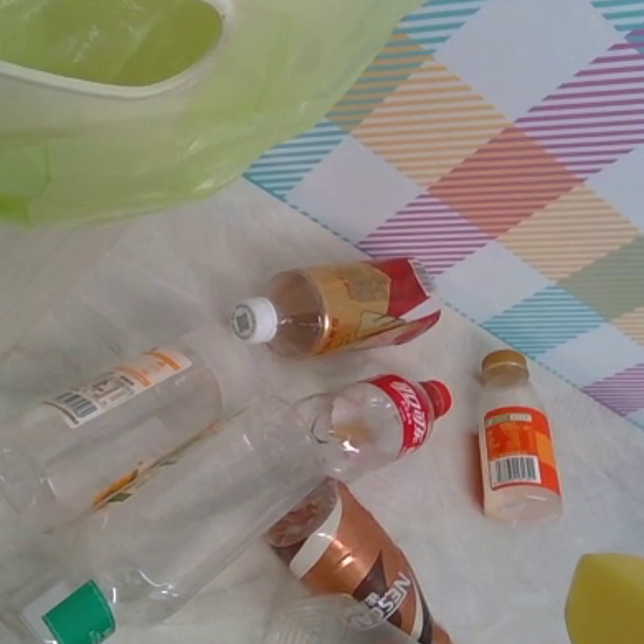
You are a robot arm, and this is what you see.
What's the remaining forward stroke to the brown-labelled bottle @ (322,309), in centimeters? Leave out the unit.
33.3
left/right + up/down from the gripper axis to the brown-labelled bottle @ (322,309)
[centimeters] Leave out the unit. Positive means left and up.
-5.7, -9.8
